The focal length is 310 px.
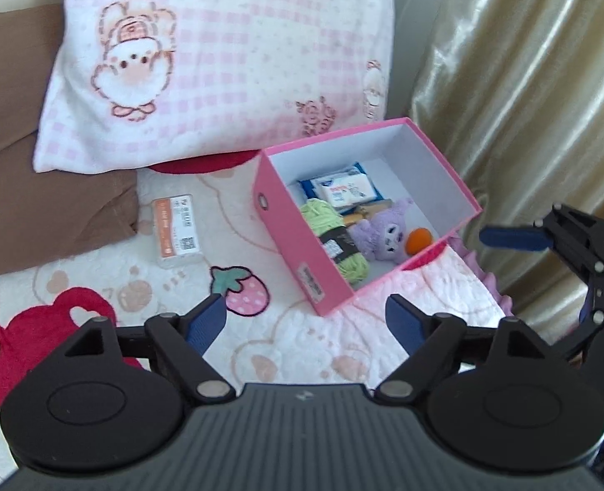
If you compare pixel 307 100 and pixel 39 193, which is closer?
pixel 39 193

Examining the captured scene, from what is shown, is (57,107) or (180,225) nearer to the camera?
(57,107)

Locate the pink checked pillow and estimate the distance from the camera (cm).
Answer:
[226, 64], 35.4 cm

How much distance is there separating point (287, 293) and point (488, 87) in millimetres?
706

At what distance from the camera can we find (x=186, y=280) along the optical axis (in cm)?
37.2

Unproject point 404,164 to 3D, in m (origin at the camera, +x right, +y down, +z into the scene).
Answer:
(0.187, -0.146, 0.532)

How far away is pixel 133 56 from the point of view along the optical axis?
0.824 feet

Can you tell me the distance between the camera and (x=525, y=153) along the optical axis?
605 millimetres

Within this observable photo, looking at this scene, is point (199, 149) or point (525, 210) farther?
point (525, 210)

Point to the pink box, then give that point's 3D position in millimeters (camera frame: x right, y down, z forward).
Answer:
[300,257], at (-2, 14, 379)

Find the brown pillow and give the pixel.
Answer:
[29,185]

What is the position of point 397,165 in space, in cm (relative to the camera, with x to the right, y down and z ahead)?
(17.8, -14.7, 54.8)

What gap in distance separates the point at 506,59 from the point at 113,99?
0.805 metres

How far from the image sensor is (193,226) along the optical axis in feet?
1.221

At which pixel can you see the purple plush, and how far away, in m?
(385, 233), 0.429 m

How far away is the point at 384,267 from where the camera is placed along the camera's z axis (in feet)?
1.510

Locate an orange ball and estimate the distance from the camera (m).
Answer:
(419, 239), 0.469 m

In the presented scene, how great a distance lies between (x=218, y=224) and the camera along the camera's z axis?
1.361ft

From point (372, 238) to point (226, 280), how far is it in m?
0.206

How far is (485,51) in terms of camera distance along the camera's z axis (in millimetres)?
565

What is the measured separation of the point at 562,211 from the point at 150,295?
42.7 centimetres

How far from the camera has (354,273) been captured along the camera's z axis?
0.366m
